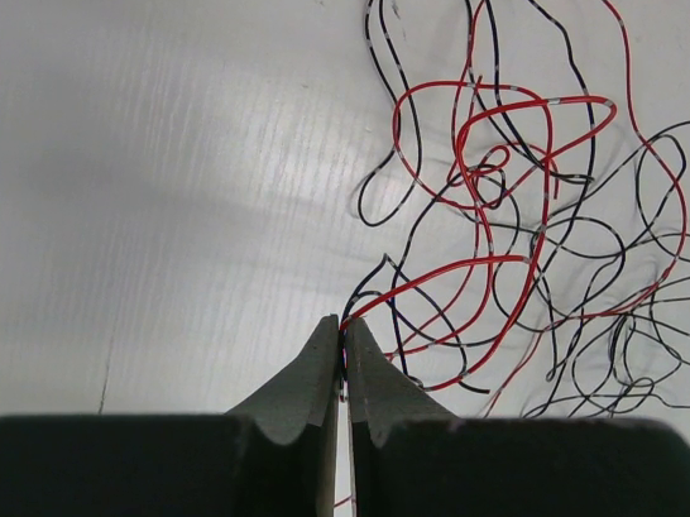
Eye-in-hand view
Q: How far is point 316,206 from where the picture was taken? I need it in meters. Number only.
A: 0.231
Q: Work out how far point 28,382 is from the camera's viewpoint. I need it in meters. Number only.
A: 0.214
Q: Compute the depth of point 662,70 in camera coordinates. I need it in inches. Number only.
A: 10.4
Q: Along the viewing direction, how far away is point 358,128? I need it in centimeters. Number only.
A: 22.6
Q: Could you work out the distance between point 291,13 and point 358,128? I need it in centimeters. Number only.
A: 5.5
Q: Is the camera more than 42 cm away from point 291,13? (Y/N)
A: N
